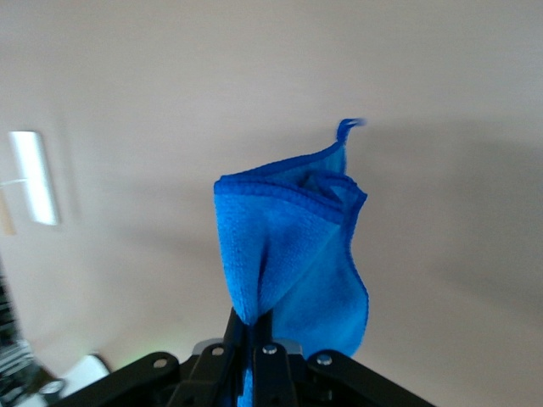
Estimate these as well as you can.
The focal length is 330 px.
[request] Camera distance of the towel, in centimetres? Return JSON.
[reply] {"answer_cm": 15.0}
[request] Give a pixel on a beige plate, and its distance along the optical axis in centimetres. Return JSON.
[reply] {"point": null, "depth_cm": null}
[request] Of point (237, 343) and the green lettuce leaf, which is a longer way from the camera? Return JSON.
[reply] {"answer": null}
